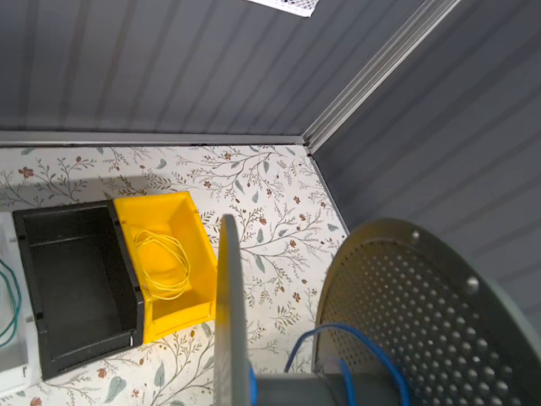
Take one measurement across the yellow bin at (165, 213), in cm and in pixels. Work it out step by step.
Physical size ≈ 18.3 cm
Edge pixels: (157, 195), (185, 327)
Size in pixels = sqrt((185 - 157)^2 + (327 - 195)^2) = 135 px
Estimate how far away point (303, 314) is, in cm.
68.9
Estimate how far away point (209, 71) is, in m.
0.656
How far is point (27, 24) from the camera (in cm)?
46.8
